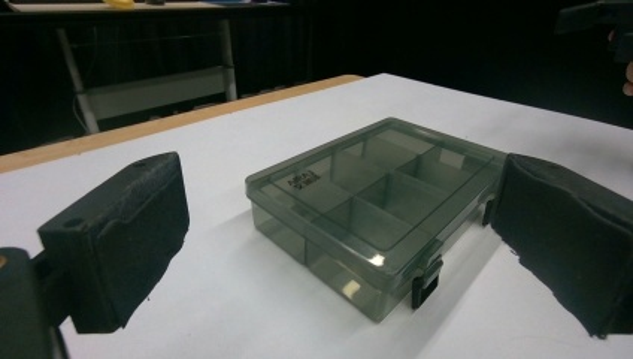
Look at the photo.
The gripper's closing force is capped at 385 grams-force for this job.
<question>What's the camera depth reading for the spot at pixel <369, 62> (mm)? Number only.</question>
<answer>1368</answer>
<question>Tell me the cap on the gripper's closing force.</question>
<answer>The closing force is capped at 385 grams-force.</answer>
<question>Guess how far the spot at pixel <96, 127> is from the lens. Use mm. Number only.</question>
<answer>1503</answer>
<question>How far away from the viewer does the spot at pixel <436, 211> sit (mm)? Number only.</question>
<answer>218</answer>
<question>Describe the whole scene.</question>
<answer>A translucent grey-green plastic case with divided compartments sits closed on a white tabletop, between two dark gripper fingers. Its lid has a small dark marking and there are black latches on the side. Behind the table it is dark, with a pale-legged stand or table at the upper left and part of a hand holding something dark at the upper right.</answer>
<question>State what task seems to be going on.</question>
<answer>Grasping or opening a plastic compartment case</answer>
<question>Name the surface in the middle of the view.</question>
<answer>A white tabletop</answer>
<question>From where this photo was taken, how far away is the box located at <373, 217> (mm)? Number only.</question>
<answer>229</answer>
